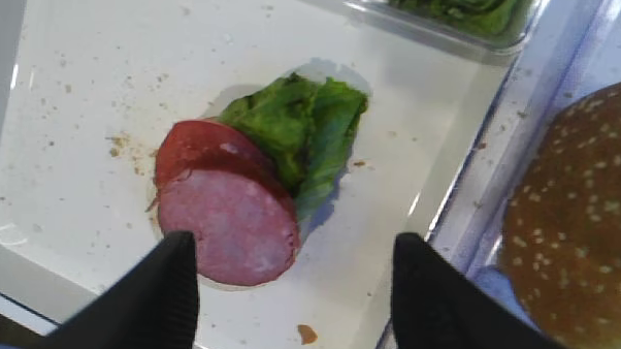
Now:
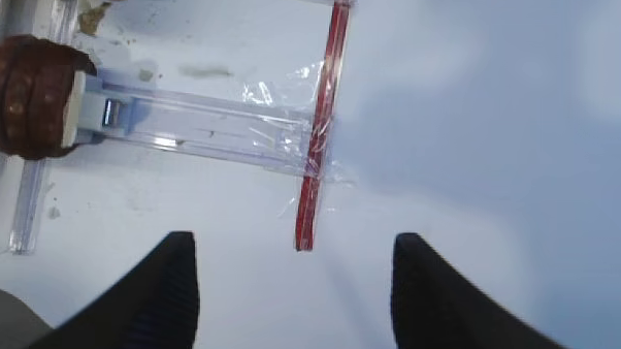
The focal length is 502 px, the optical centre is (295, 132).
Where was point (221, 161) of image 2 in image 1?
out of view
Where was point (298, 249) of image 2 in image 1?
out of view
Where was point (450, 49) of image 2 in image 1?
out of view
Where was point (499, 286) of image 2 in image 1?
out of view
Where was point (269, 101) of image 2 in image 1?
out of view
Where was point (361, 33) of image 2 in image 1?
out of view
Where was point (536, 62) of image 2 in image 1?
out of view
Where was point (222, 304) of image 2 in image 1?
out of view
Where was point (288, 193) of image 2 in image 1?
out of view
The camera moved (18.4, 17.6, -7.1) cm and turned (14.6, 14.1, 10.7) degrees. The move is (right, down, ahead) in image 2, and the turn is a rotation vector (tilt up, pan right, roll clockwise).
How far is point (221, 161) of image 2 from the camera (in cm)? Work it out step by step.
Match in image 1: out of view, so can't triangulate
Depth by eye ≈ 30.7 cm
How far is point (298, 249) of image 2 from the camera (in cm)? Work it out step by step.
Match in image 1: out of view, so can't triangulate
Depth by eye ≈ 30.6 cm
